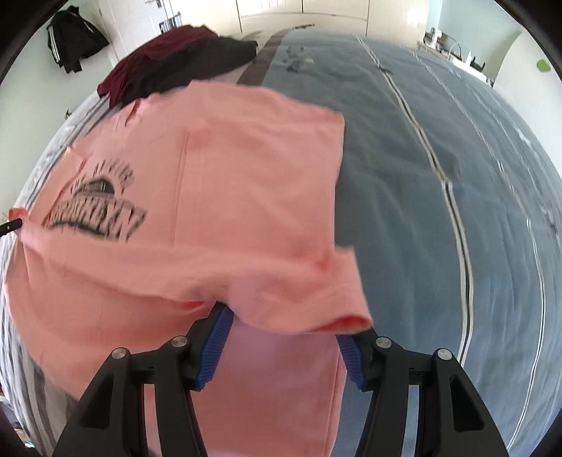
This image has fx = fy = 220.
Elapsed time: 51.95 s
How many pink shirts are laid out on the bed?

Just one

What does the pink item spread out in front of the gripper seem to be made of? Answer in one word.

Fabric

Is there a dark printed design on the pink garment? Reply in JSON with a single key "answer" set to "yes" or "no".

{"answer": "yes"}

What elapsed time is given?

The elapsed time given is 51.95 s.

What's the distance to point x=319, y=219 from the camera position? I need it in inches.

6.0

How far is point x=319, y=219 to point x=322, y=197? I need it in inches.

0.8

Point x=405, y=186 is how far from the camera? I need it in inches.

6.7

Camera distance of point x=416, y=260? I need it in inches.

5.5

